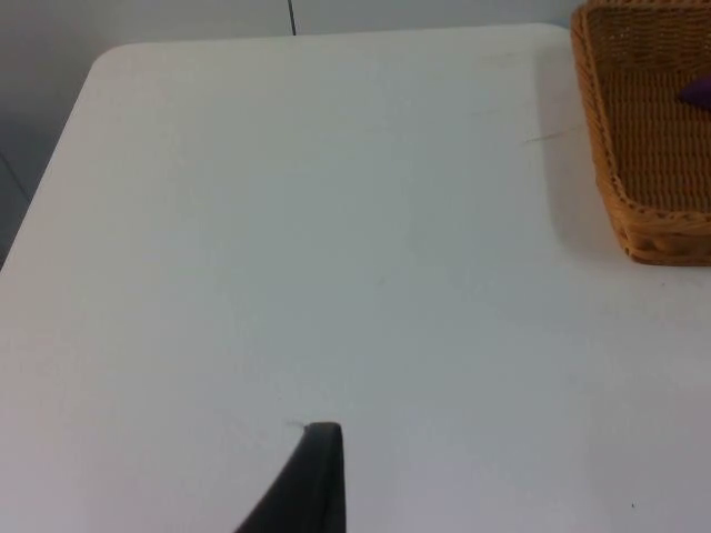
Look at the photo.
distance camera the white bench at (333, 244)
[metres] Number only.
0.540
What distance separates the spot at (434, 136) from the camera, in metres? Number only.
0.623
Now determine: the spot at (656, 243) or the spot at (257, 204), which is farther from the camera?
spot at (257, 204)
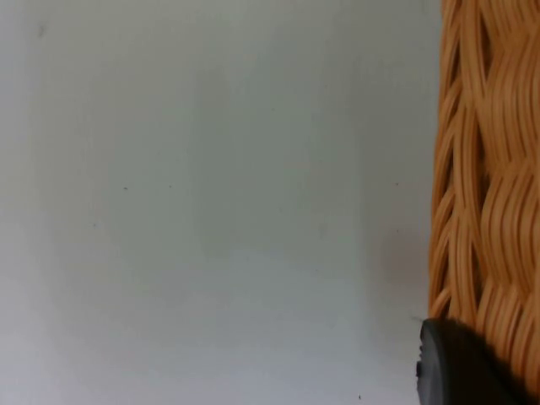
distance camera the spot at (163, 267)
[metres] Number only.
0.229
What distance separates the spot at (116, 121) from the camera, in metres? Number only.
0.220
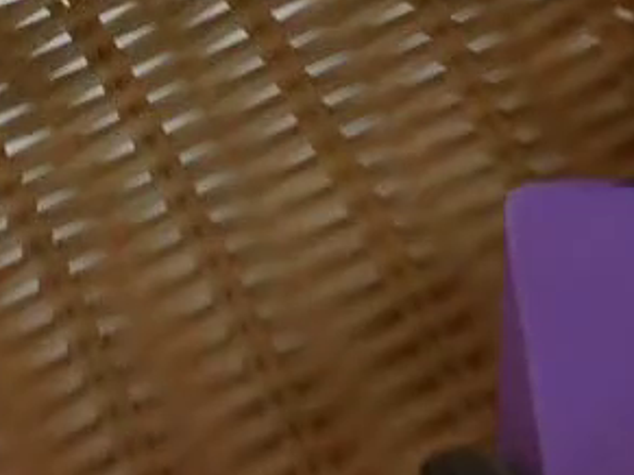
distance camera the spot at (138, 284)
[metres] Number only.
0.223
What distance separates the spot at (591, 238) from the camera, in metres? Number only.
0.129
